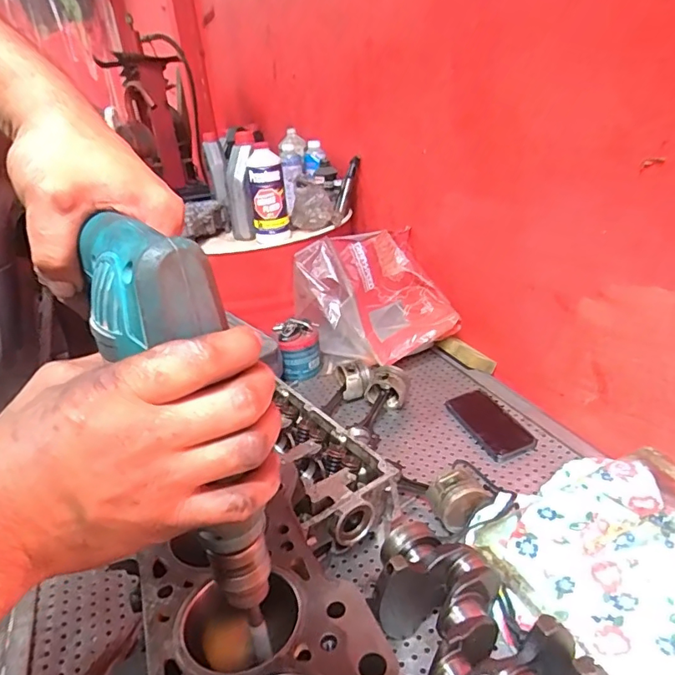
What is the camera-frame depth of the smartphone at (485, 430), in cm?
87.1
